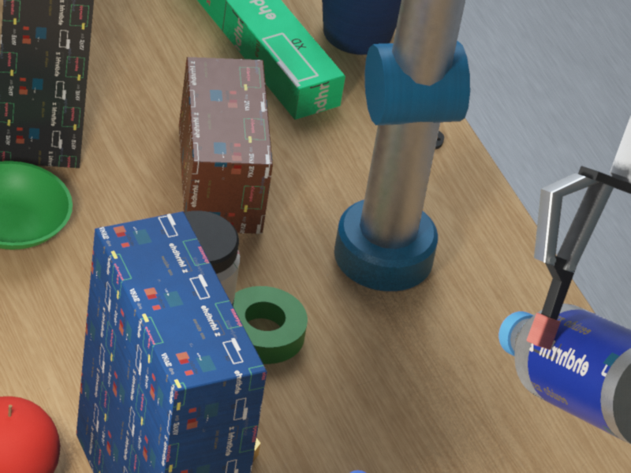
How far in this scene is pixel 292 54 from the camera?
2375mm

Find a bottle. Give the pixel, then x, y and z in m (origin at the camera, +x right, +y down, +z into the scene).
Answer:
(576, 366), at (0.160, 0.080, 1.718)

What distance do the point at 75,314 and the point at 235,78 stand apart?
24.9 cm

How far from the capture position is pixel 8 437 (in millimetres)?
1986

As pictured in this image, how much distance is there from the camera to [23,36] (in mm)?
2194

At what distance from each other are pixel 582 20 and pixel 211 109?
1450mm

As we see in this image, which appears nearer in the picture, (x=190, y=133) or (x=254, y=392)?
(x=254, y=392)

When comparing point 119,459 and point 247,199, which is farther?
point 247,199

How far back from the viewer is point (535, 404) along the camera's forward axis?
7.101ft

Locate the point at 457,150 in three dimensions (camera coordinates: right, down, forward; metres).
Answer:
(0.120, -0.073, 2.366)

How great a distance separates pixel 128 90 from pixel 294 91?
142 mm

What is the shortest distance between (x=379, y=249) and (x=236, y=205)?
12.2 cm

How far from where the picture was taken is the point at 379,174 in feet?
7.135

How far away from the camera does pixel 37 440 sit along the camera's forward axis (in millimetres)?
1994

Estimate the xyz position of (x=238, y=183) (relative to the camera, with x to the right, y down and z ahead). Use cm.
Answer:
(-6.1, -4.2, 222.2)

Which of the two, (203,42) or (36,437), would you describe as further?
(203,42)

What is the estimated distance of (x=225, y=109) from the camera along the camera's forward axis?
225.2 centimetres

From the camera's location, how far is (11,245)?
218.5 cm
